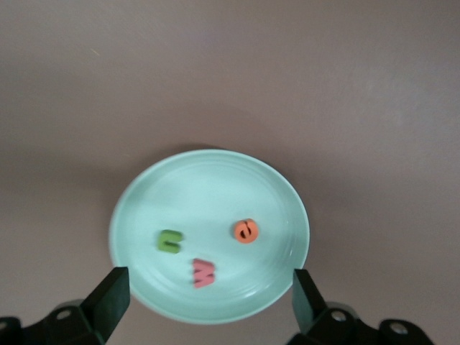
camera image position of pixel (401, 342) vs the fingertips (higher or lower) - Lower
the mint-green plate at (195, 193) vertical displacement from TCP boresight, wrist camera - Up: 25 mm
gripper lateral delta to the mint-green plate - Left: 25 mm
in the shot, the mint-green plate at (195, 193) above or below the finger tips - Above
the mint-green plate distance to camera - 285 mm
